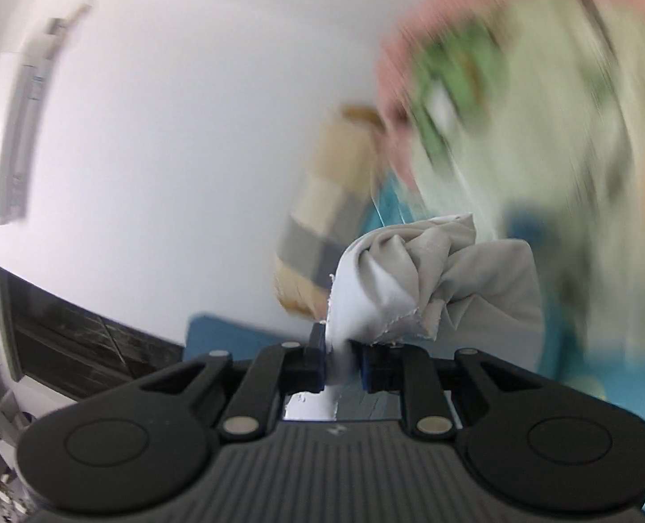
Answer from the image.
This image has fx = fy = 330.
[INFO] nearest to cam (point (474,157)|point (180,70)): Point (474,157)
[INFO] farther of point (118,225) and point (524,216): Point (118,225)
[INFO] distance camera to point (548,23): 15.9 cm
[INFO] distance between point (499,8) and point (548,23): 8.9 cm
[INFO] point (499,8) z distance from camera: 21.9 cm
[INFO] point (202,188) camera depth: 128.2 cm
